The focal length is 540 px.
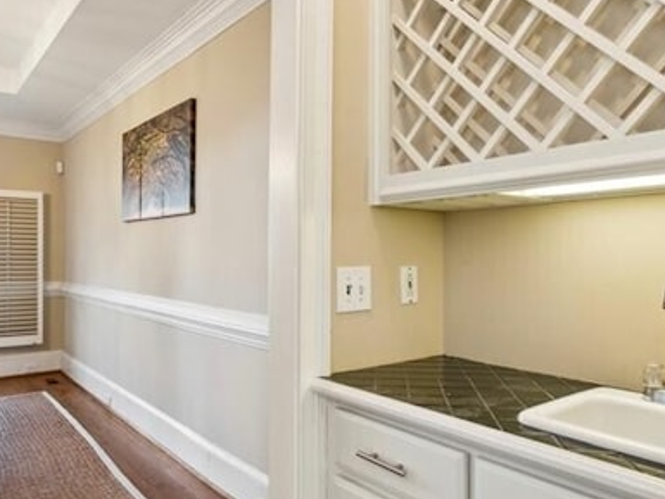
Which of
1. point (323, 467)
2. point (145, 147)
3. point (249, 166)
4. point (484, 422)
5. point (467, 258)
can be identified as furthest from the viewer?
point (145, 147)

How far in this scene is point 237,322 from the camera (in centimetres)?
261

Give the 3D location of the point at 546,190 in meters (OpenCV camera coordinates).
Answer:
(0.54, -0.15, 1.36)

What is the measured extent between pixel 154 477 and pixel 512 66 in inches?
104

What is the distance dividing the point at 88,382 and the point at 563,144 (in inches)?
174

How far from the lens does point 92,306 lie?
15.1ft

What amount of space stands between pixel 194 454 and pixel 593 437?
8.00ft

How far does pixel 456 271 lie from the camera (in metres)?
1.79

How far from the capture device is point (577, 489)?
0.93 m

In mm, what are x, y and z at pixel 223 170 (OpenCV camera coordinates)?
(-546, -401, 2746)

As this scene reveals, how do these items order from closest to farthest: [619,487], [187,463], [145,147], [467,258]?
[619,487] → [467,258] → [187,463] → [145,147]

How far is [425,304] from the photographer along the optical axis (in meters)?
1.78

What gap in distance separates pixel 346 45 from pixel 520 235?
0.76 metres

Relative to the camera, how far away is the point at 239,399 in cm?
261

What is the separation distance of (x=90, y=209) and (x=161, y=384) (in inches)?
80.5

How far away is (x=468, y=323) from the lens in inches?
69.3

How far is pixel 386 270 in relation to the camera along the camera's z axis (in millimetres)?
1660

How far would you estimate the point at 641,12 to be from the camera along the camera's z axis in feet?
3.66

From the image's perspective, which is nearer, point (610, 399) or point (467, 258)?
point (610, 399)

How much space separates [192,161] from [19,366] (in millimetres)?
3448

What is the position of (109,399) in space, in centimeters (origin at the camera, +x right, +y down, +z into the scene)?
(-168, 113, 412)
